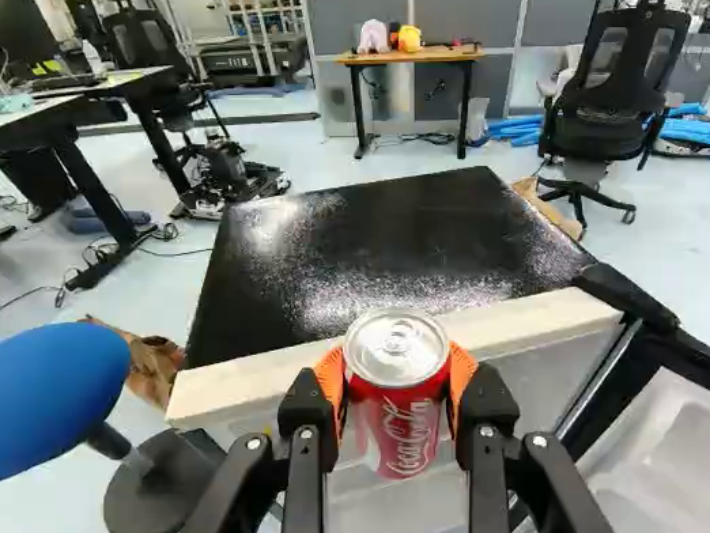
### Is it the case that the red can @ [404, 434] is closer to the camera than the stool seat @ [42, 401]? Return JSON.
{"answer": true}

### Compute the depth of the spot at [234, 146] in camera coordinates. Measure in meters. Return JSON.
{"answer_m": 2.225}

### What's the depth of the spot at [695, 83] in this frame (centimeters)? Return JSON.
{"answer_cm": 249.0}

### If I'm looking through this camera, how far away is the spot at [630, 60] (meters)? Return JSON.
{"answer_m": 1.286}

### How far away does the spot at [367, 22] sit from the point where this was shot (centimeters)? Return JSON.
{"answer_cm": 245.1}

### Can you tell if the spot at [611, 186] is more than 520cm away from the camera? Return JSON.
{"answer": false}

